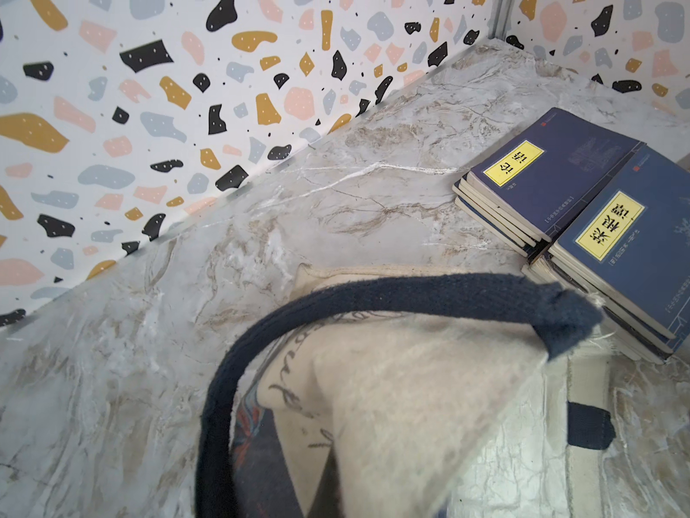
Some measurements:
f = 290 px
The actual distance between the surface at (85, 351) and the surface at (17, 344) is close to 12.1 cm.
The estimated depth of the surface at (436, 98) from the camera is 56.8 cm.
Measured in 3D, the distance from the surface at (393, 239) to the surface at (610, 206) is 25.6 cm.
The surface at (376, 212) lies at roughly 45.6 cm from the camera.
Compared with the surface at (610, 206), the surface at (138, 364) is farther from the lens by 8.9 cm.
